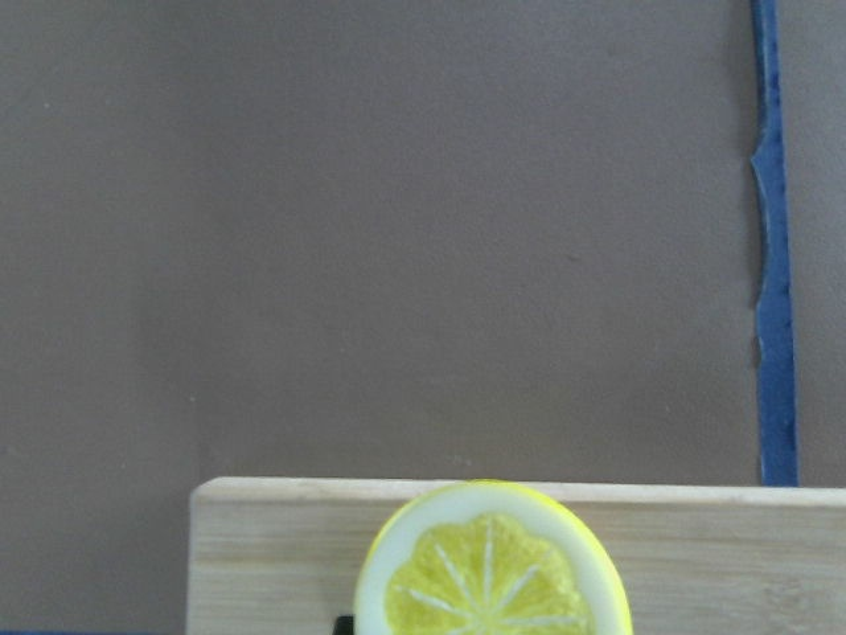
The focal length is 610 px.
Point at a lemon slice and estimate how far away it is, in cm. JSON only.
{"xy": [480, 556], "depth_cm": 12.5}
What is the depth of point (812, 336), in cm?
17.3
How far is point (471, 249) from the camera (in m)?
0.182
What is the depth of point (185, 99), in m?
0.192
